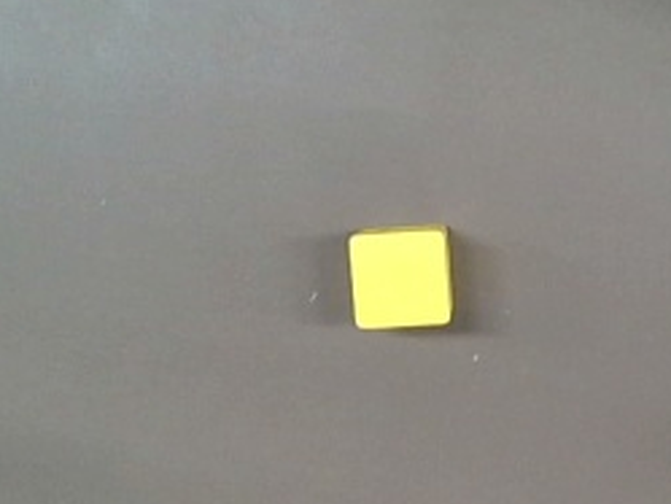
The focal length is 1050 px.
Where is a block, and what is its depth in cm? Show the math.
Pixel: (400, 276)
Endpoints: (351, 281), (454, 275)
Apparent span = √((454 - 351)² + (281 - 275)²) = 103 px
Physical span ≈ 5.3 cm
Depth = focal length · physical span / apparent span = 1050 · 5.3 / 103 = 54.0 cm
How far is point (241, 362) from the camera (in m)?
0.61
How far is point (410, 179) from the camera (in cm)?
58.4
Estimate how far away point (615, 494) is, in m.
0.61
